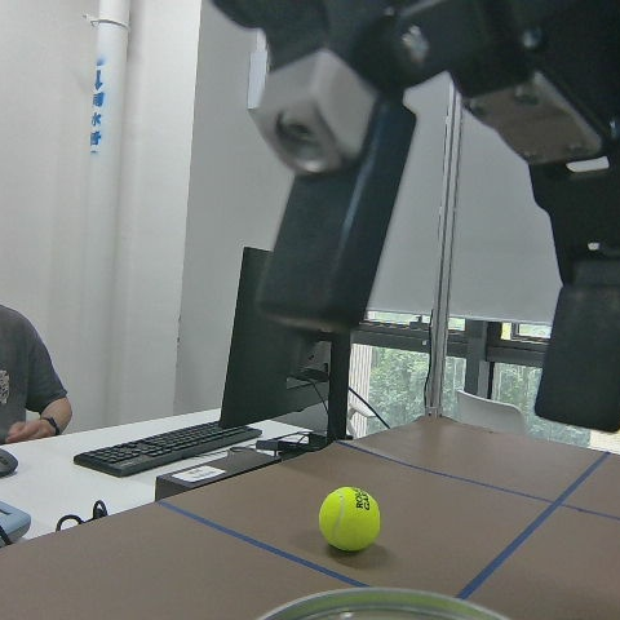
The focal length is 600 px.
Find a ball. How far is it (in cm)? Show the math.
Pixel: (350, 513)
Edge pixels: (350, 487), (350, 550)
Size in the image = 550 − 487 = 63 px
Actual size ≈ 6.7 cm
Distance = focal length × actual size / size in the image = 600 × 6.7 / 63 = 63.8 cm
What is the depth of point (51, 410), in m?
1.631
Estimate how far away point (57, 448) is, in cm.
128.2
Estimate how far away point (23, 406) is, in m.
1.575
